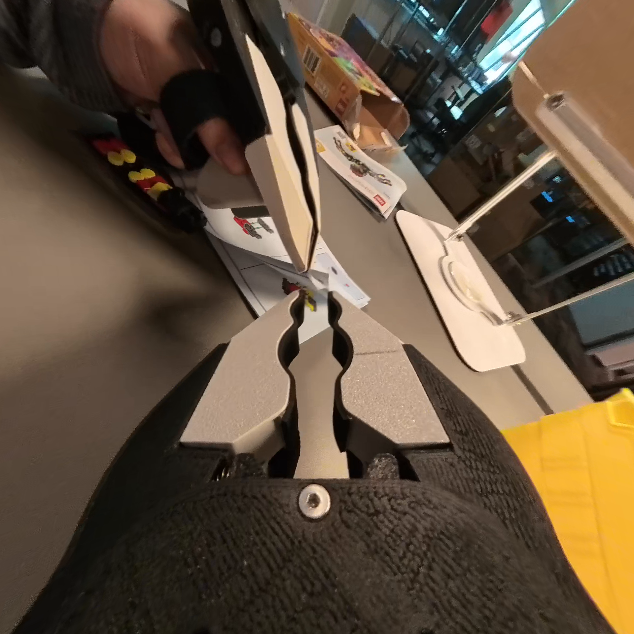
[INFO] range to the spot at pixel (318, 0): 95.9 inches
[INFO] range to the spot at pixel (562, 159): 10.0 inches
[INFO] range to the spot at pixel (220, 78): 4.8 inches
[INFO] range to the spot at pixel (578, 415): 7.0 inches
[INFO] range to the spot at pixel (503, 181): 86.6 inches
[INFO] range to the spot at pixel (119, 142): 6.7 inches
